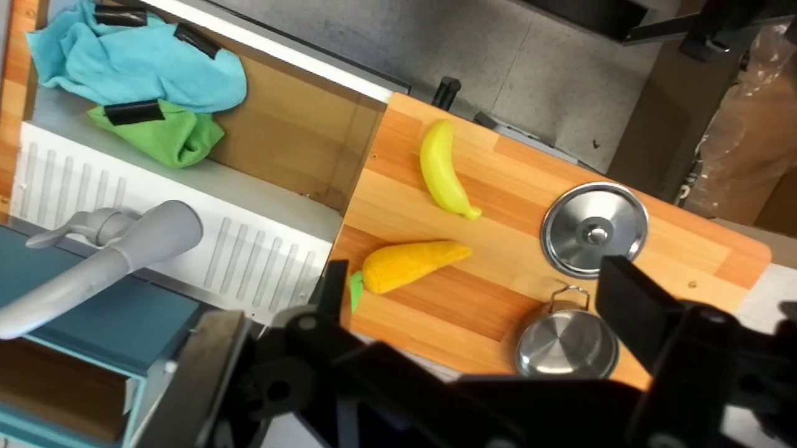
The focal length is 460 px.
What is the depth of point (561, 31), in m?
0.93
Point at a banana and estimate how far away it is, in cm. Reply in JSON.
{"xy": [444, 185], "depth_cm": 41.6}
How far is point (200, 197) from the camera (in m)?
0.46
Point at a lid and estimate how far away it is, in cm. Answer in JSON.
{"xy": [596, 218], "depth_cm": 44.2}
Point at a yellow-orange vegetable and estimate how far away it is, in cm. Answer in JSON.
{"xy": [396, 265], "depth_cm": 43.8}
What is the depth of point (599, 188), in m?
0.43
